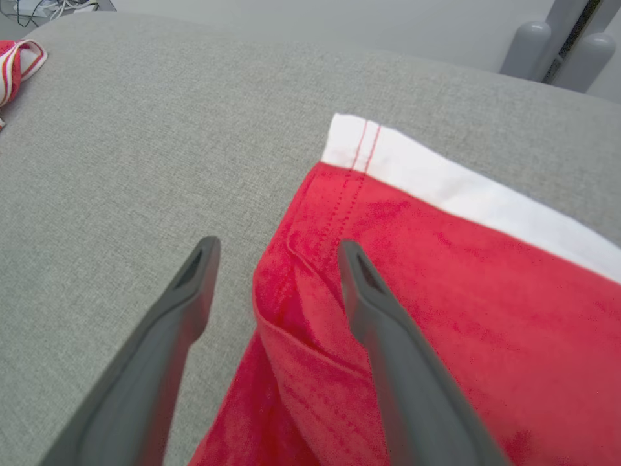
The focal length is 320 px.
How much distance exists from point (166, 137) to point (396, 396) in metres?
0.226

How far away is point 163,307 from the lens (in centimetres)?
7.4

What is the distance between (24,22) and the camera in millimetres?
1271

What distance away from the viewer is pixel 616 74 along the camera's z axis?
0.404 metres

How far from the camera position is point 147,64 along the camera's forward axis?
0.916ft

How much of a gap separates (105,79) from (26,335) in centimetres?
23.1

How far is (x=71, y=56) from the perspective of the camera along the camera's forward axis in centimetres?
31.1

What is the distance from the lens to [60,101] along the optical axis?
10.57 inches

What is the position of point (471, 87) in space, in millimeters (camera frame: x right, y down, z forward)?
(112, -102, 227)

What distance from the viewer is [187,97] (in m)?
0.244

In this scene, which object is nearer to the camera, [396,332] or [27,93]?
[396,332]

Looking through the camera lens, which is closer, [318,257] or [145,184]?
[318,257]

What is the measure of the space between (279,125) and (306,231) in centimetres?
12.2

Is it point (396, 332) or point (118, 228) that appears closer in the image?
point (396, 332)

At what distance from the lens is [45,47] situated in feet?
1.099

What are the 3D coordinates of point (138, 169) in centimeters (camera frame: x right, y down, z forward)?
(-12.1, -4.5, 21.2)

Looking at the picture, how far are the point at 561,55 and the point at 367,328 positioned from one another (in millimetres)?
531
